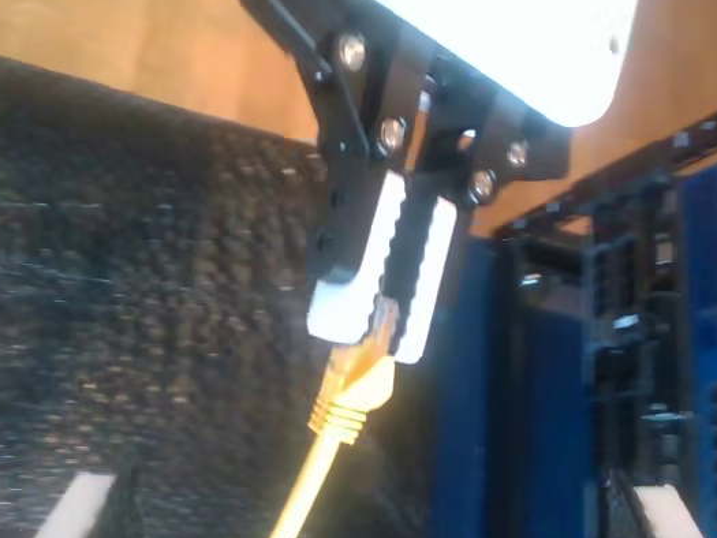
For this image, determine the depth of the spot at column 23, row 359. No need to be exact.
Close to 20 inches.

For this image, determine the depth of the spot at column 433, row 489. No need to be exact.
Close to 25 inches.

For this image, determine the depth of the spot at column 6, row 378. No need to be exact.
Close to 20 inches.

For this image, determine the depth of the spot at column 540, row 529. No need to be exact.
Close to 25 inches.

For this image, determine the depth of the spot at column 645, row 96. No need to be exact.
Close to 53 inches.

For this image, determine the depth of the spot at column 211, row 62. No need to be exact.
Close to 28 inches.

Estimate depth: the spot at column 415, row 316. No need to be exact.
It's about 9 inches away.

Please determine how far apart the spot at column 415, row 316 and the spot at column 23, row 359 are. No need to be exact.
14 inches or so.

